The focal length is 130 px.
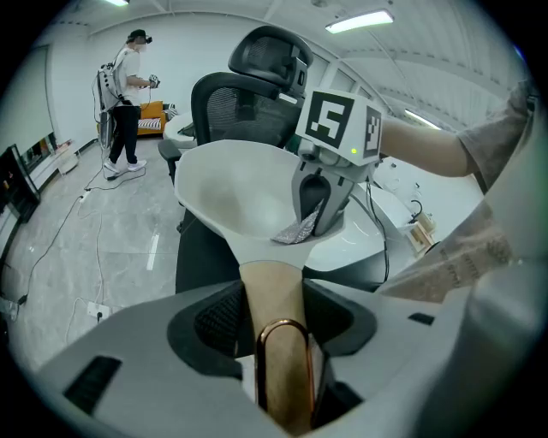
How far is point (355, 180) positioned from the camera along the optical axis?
137mm

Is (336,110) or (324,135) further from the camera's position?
(324,135)

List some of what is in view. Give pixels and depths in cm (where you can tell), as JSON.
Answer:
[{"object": "black office chair", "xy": [232, 111], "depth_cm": 29.6}, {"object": "pan", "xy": [235, 193]}]

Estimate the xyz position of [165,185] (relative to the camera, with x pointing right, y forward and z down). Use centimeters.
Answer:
(-123.5, 120.7, -37.4)

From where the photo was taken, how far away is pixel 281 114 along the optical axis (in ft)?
1.301

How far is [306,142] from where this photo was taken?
14.6 cm

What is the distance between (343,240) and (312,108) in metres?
0.309

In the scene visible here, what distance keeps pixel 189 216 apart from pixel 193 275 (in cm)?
11.4

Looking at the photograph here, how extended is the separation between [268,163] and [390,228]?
22.55 inches

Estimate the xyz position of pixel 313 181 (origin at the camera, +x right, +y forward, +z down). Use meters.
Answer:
(0.062, 0.190, -0.055)

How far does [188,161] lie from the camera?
0.622 ft

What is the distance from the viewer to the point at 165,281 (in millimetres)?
707

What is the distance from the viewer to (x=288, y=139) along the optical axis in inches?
23.11

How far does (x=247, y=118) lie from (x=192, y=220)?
35.3cm

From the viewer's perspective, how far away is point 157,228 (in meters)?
0.902

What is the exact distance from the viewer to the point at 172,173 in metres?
0.531

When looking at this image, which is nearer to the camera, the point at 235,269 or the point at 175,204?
the point at 235,269
